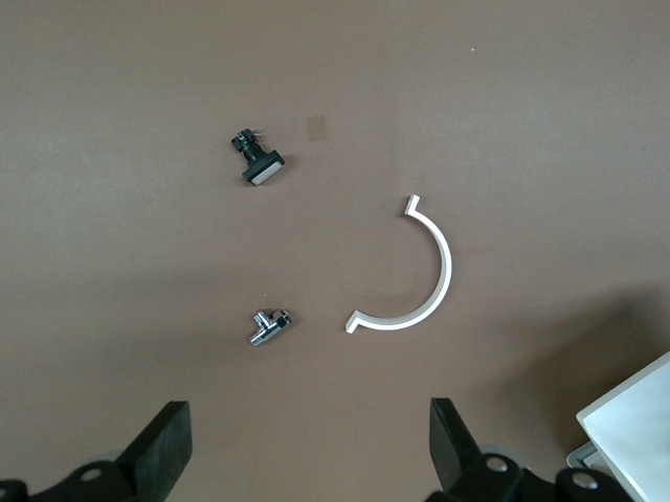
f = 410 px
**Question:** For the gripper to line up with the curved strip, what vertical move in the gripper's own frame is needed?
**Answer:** Looks like 1.2 centimetres up.

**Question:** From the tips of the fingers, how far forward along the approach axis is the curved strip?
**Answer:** It's 35.4 centimetres.

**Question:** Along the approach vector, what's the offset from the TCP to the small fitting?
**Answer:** Roughly 35.5 centimetres ahead of the tips.

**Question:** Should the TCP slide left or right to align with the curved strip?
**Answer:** Should be right.

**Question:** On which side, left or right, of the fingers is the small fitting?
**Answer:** The small fitting? left.

